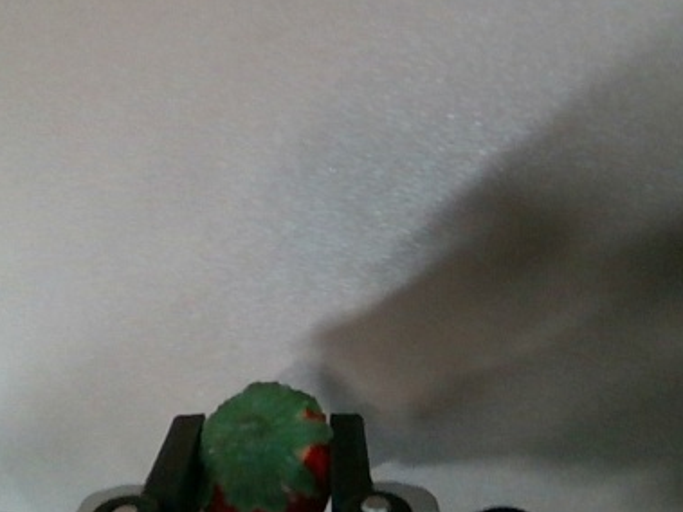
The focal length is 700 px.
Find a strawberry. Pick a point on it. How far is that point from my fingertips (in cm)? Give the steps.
Where the fingertips would meet: at (268, 453), depth ≈ 16.4 cm
Strawberry: at (262, 460), depth ≈ 13.0 cm
Forward = object depth − fingertip depth = 13.0 − 16.4 = -3.4 cm
Right of the fingertips ≈ 0.1 cm
Down from the fingertips ≈ -1.1 cm
Total distance = √(forward² + right² + down²) = √((-3.4)² + 0.1² + (-1.1)²) = 3.6 cm
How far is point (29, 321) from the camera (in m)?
0.241
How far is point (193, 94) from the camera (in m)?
0.162
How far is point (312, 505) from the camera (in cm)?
13.0
